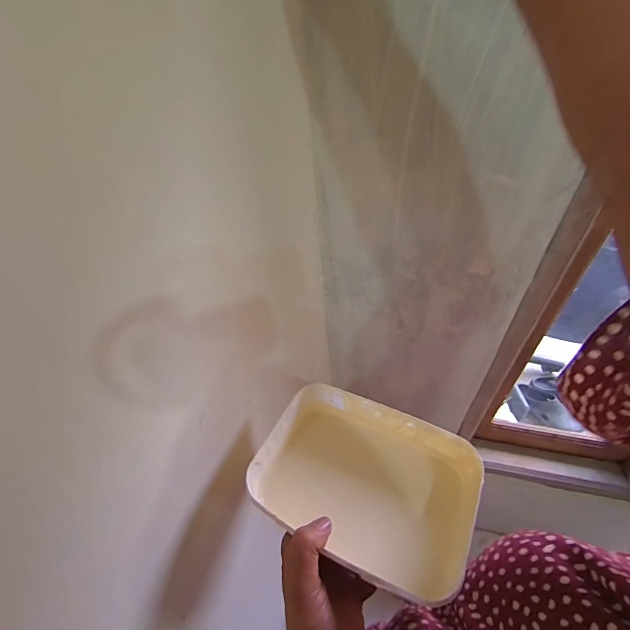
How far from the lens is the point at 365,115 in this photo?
34.6 centimetres

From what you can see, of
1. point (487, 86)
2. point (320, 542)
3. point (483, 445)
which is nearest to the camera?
point (320, 542)

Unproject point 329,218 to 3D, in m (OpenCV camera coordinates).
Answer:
(0.018, -0.126, 0.439)

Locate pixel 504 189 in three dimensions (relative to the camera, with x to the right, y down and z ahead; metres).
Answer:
(0.207, -0.138, 0.368)

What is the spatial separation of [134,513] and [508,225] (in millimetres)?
460

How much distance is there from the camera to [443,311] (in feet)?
1.643

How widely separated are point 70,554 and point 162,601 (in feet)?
0.464

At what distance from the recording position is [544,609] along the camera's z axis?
0.733ft

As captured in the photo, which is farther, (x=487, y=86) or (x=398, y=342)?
(x=398, y=342)

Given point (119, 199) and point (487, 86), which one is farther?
point (487, 86)

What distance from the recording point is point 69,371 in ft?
0.555

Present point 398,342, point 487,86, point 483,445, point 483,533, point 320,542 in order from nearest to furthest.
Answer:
point 320,542, point 487,86, point 398,342, point 483,445, point 483,533

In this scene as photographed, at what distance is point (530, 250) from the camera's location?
411 millimetres

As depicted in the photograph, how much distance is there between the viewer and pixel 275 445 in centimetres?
34.8

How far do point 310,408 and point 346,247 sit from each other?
218mm

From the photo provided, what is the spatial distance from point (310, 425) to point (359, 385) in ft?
1.006

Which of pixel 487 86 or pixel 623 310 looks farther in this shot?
pixel 487 86

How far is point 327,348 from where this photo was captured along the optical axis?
0.612m

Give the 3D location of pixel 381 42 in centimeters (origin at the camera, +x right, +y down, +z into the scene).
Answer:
(6.0, -24.6, 30.3)

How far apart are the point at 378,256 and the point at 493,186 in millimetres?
154

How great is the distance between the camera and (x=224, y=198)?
0.275 meters

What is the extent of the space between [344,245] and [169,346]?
289 millimetres

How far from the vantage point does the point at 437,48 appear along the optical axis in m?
0.298
